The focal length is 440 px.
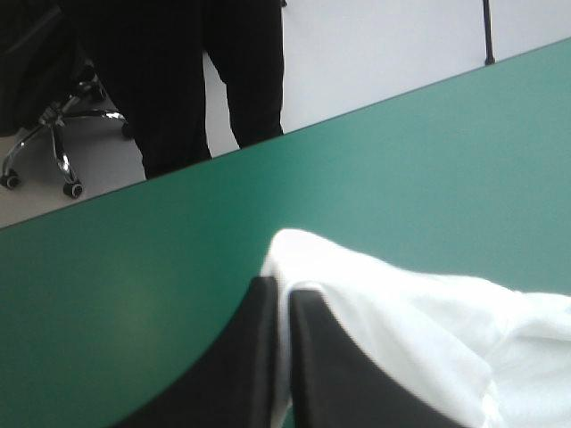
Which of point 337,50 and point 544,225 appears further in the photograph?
point 337,50

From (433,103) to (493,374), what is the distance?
0.265m

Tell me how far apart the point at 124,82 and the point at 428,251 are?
57.7cm

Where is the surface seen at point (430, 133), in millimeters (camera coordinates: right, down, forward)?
(147, -59, 440)

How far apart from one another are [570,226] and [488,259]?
0.071 metres

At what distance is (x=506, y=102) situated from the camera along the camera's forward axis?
44.1 cm

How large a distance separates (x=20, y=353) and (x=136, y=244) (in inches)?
5.34

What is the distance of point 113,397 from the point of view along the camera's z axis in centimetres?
36.2

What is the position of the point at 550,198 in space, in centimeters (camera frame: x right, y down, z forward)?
(22.7, 0.5, 37.7)

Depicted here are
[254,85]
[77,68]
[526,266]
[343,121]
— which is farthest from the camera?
[77,68]

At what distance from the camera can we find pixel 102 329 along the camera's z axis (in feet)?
1.304

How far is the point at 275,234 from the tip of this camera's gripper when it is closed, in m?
0.294

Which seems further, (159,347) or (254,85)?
(254,85)

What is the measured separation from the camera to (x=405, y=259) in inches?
14.70

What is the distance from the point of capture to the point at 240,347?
0.267ft

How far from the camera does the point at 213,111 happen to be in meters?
1.619

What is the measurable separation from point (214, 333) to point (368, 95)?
129.2cm

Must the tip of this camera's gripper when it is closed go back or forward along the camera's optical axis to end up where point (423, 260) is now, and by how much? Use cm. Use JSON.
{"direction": "forward", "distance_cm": 25.0}

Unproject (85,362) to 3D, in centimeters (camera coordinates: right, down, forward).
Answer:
(-16.9, 14.7, 38.4)

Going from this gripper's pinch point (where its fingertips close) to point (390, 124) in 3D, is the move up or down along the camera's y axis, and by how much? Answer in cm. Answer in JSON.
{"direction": "up", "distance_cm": 10.2}

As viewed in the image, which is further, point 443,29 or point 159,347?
point 443,29

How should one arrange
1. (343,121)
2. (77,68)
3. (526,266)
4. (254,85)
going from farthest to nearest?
(77,68) → (254,85) → (343,121) → (526,266)

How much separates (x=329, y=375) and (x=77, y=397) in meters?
0.372

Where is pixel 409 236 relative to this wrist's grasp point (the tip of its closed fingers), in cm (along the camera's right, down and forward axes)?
(10.9, 0.7, 26.4)

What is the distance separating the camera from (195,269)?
41.1 centimetres

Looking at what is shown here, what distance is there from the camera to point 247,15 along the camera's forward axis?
785 mm

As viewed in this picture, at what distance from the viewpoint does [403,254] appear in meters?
0.376
